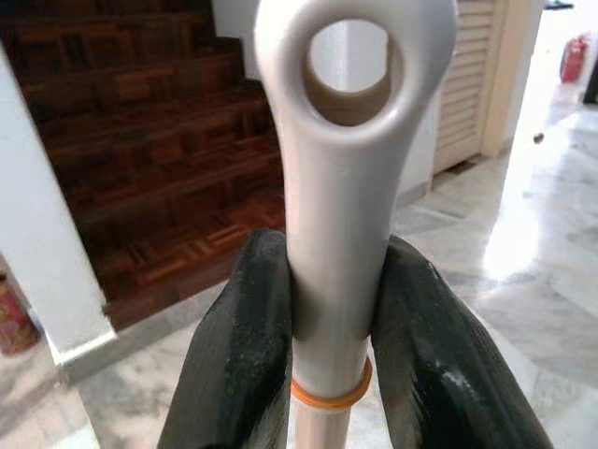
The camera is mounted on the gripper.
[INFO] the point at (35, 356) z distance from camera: 1.045 m
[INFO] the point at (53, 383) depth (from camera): 0.963 m
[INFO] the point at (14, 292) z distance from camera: 1.017 m
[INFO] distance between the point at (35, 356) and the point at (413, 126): 1.299 m
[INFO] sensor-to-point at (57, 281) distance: 0.850 m
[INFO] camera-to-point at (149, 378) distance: 0.956 m
